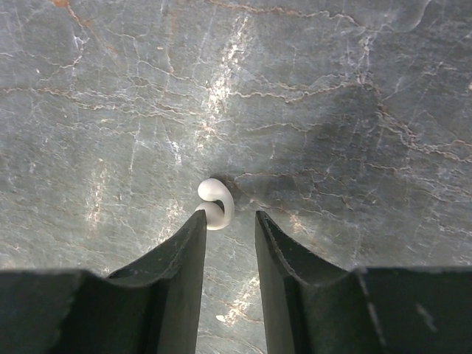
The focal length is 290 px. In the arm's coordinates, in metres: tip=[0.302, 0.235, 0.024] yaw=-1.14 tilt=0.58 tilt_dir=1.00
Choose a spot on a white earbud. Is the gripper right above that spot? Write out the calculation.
White earbud: at (212, 191)
Spot straight below the gripper: (239, 206)
Offset right in the picture: about -0.015 m
Offset up in the picture: about 0.009 m
Picture right, in the arm's axes = (cos(yaw), sin(yaw)) = (cos(-1.14), sin(-1.14)) = (0.418, -0.909)
Picture up, in the arm's axes = (-sin(yaw), cos(yaw)) = (0.909, 0.418)
Move = offset right * picture right + offset up * picture up = -0.015 * (0.418, -0.909) + 0.009 * (0.909, 0.418) = (0.002, 0.017) m
Goal = tip + move = (0.302, 0.235) + (0.002, 0.017) = (0.304, 0.252) m
Distance to move = sqrt(0.002^2 + 0.017^2) = 0.017 m
Lined up (within 0.02 m)? 0.017 < 0.02, so yes
